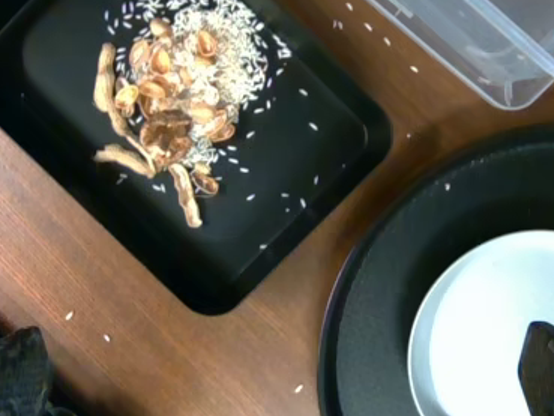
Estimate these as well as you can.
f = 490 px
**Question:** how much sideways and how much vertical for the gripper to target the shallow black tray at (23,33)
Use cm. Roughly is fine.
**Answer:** Left: 20 cm, then up: 1 cm

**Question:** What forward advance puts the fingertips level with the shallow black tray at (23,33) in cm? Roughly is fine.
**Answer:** 29 cm

